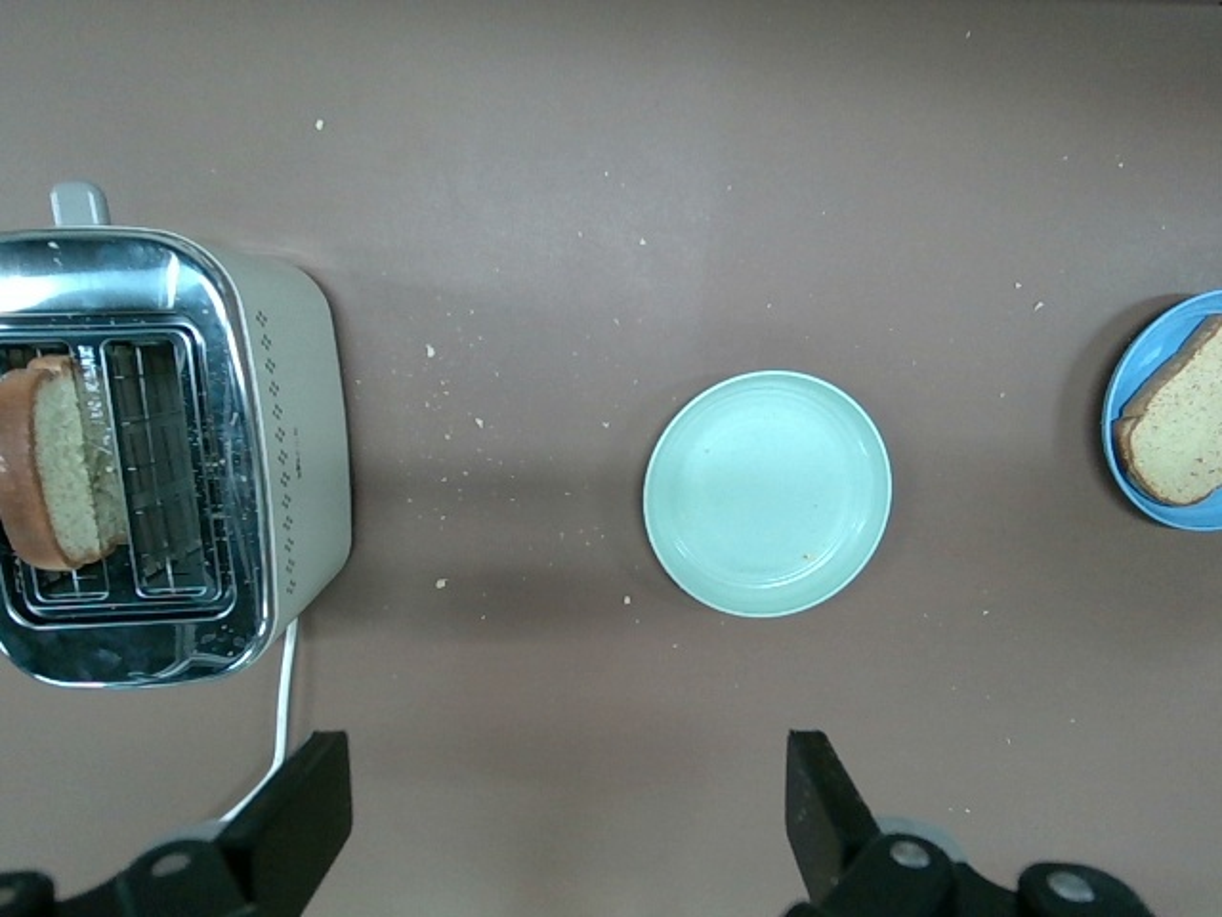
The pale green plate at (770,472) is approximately 19.9 centimeters in width.
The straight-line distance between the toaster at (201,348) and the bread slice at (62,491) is 9.4 centimeters.
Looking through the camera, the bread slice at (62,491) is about 35.3 centimeters away.
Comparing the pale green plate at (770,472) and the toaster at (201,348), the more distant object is the pale green plate.
